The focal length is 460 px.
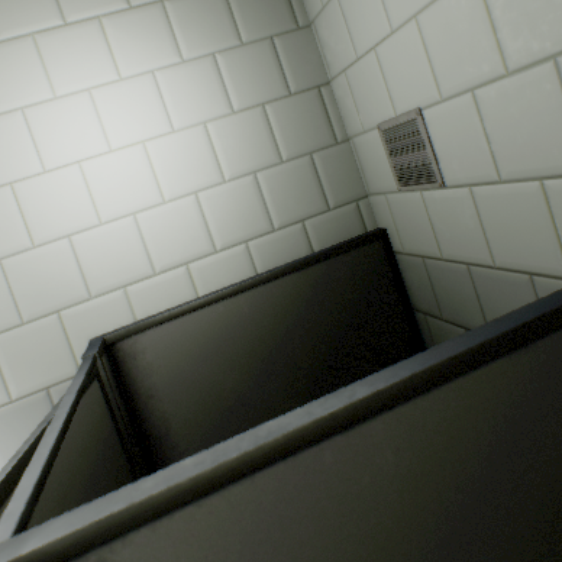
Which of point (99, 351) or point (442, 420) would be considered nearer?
point (442, 420)

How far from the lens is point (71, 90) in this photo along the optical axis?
1.59 m

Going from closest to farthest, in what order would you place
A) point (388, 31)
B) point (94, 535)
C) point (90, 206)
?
point (94, 535), point (388, 31), point (90, 206)

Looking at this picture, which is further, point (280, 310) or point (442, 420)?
point (280, 310)

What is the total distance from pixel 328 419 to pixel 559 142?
30.7 inches

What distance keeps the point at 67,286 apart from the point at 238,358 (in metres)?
0.69

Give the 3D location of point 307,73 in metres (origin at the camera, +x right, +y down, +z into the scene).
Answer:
(0.11, -0.86, 1.81)

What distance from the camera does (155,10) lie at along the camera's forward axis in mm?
1618

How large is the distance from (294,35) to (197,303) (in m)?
1.14

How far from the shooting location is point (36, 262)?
165 centimetres

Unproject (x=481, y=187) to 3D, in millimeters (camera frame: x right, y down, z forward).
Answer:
(545, -264, 1285)

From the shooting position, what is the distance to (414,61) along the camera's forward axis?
130cm

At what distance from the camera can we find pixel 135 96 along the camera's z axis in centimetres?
165

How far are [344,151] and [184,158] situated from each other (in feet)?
2.17

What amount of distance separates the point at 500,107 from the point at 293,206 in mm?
916

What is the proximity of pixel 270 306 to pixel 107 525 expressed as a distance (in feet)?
3.92

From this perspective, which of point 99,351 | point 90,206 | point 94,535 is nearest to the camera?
point 94,535

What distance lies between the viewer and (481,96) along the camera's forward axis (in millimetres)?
1134

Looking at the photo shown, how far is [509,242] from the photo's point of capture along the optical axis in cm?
128

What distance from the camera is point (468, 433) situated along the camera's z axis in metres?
0.77

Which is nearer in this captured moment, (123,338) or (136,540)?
(136,540)

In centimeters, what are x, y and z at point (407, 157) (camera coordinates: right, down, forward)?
(42, -42, 154)

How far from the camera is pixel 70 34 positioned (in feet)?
5.10
